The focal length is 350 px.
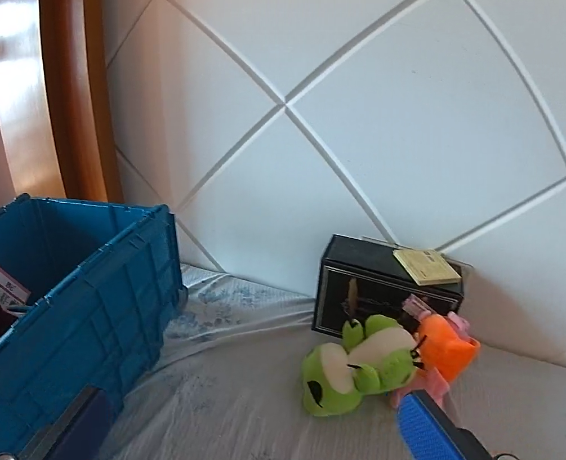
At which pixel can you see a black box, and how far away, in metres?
(371, 280), 0.619 metres

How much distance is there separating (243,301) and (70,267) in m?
0.41

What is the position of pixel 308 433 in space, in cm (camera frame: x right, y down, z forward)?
(4.9, 33.4, 50.4)

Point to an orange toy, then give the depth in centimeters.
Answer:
(447,349), 49.1 centimeters

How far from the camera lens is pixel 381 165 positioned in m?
0.66

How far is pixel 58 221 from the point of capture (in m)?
0.62

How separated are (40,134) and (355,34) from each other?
0.78 metres

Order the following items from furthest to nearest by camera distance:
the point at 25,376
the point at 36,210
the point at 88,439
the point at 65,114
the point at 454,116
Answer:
the point at 65,114, the point at 36,210, the point at 454,116, the point at 25,376, the point at 88,439

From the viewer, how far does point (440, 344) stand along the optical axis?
50.0cm

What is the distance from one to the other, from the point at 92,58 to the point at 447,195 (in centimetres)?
83.0

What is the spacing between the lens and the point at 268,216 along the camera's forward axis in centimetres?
80.2

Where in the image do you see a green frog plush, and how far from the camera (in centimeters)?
[357, 366], 47.9 centimeters

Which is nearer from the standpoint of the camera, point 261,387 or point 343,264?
point 261,387

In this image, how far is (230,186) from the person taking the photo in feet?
2.64

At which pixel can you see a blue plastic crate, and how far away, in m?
[95,338], 0.373 m

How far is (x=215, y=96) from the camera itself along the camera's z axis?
0.71 m

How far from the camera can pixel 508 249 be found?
0.62m

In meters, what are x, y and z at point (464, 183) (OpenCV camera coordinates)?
(0.354, -0.103, 0.609)

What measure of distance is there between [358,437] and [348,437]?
1.7 cm

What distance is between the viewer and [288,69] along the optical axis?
0.64 meters

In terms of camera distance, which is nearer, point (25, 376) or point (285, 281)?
point (25, 376)
